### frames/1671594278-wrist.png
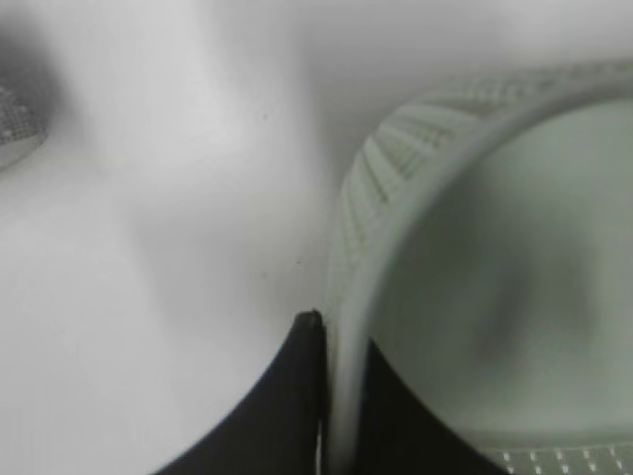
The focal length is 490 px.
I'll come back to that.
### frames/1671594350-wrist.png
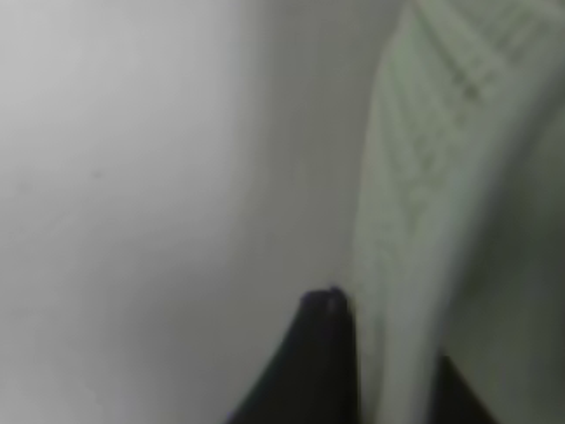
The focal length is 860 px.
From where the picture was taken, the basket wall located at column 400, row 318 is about 0.109 m away.
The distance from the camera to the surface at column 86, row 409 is 0.173 m.
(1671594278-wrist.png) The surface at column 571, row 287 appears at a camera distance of 0.176 m.
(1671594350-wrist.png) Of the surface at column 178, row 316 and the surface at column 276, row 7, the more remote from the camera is the surface at column 178, row 316.
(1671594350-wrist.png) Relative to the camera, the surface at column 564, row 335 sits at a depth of 0.173 m.
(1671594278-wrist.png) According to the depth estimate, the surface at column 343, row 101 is 0.145 m from the camera.
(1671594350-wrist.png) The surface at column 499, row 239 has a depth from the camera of 0.164 m.
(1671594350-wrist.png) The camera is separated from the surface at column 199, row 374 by 0.172 m.
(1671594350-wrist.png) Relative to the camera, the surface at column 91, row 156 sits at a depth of 0.152 m.
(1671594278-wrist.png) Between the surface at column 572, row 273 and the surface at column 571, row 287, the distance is 0.005 m.
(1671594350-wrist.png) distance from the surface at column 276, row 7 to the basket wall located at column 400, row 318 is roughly 0.062 m
